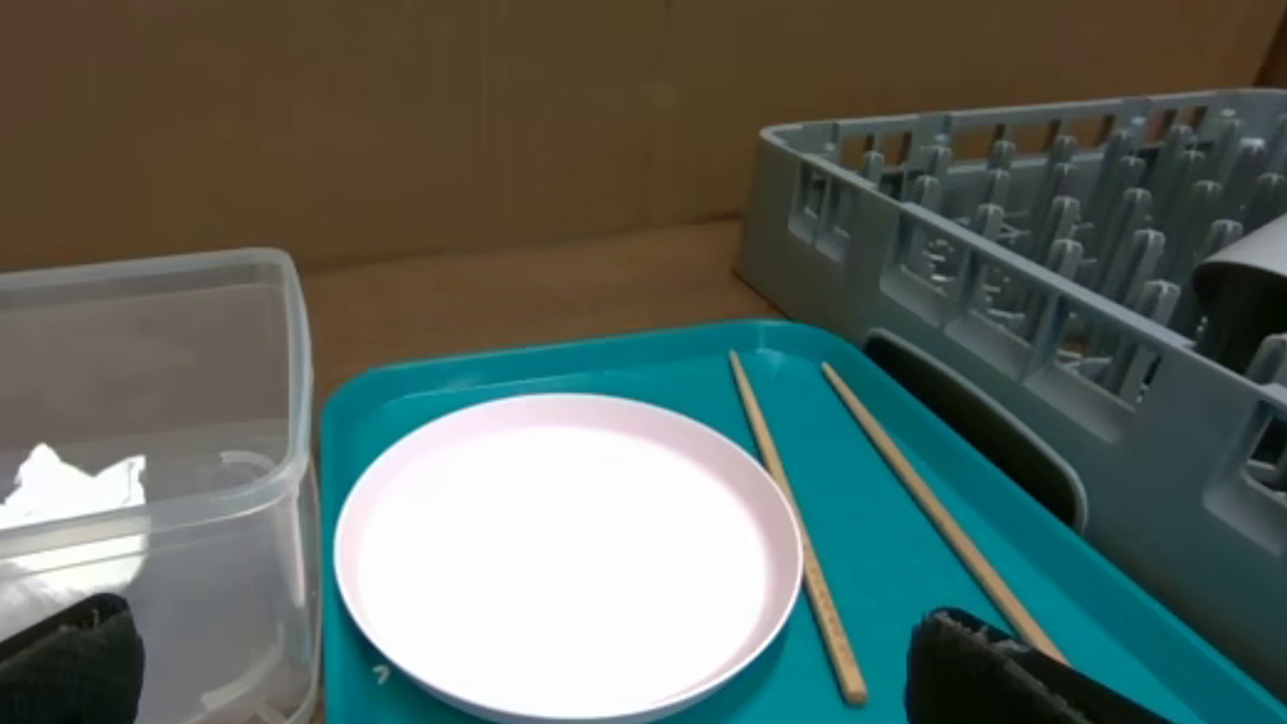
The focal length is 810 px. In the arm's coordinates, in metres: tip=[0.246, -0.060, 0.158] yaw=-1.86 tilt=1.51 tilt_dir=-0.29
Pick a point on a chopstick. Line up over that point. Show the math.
Chopstick: pixel (853, 685)
Spot straight below the gripper: below the picture
Gap right in the picture ≈ 0.115 m
Gap up in the picture ≈ 0.121 m
Picture right, in the arm's axes = (cos(yaw), sin(yaw)) = (cos(-1.86), sin(-1.86)) = (-0.285, -0.958)
Picture up, in the arm's axes = (-sin(yaw), cos(yaw)) = (0.958, -0.285)
Move = gap right · picture right + gap up · picture up = 0.115 · (-0.285, -0.958) + 0.121 · (0.958, -0.285) = (0.083, -0.145) m
Target = tip + move = (0.246, -0.060) + (0.083, -0.145) = (0.329, -0.205) m
Length of the move = √(0.083² + (-0.145)²) = 0.167 m
Already lined up (within 0.02 m)? 0.167 ≥ 0.02, so no
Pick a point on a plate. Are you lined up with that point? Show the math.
Plate: pixel (566, 537)
Spot straight below the gripper: below the picture
Gap right in the picture ≈ 0.018 m
Gap up in the picture ≈ 0.195 m
Picture right, in the arm's axes = (cos(yaw), sin(yaw)) = (cos(-1.86), sin(-1.86)) = (-0.285, -0.958)
Picture up, in the arm's axes = (-sin(yaw), cos(yaw)) = (0.958, -0.285)
Move = gap right · picture right + gap up · picture up = 0.018 · (-0.285, -0.958) + 0.195 · (0.958, -0.285) = (0.182, -0.073) m
Target = tip + move = (0.246, -0.060) + (0.182, -0.073) = (0.428, -0.133) m
Length of the move = √(0.182² + (-0.073)²) = 0.196 m
Lined up (within 0.02 m)? 0.196 ≥ 0.02, so no
